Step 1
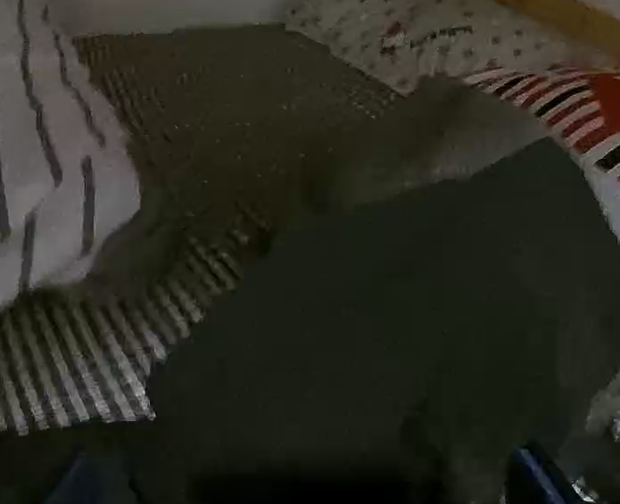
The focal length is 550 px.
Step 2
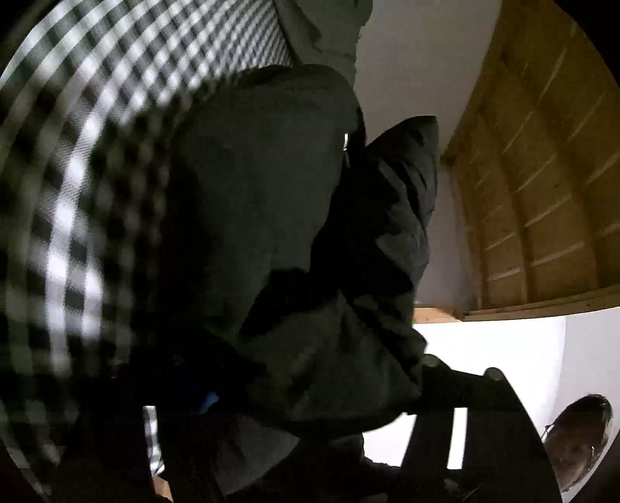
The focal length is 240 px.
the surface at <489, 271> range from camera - 46 inches.
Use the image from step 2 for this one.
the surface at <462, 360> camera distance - 39 inches.
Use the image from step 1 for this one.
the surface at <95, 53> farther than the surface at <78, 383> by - 22 inches.
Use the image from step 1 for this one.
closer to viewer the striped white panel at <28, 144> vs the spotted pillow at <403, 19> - The striped white panel.
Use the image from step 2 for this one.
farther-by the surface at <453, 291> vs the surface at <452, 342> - 9 inches.
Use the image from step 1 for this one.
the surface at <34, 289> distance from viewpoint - 17 inches.
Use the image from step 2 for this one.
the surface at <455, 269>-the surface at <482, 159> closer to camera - The surface at <482, 159>.
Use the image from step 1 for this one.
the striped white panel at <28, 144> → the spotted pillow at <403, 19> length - 29 inches.
